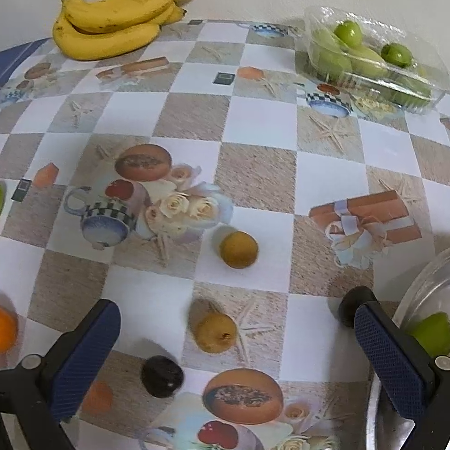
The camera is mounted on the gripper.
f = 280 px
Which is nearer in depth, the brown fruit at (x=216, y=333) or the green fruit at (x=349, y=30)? the brown fruit
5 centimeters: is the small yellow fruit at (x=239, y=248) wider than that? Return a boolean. false
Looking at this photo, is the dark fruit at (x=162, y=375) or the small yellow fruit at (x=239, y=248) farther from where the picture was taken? the small yellow fruit
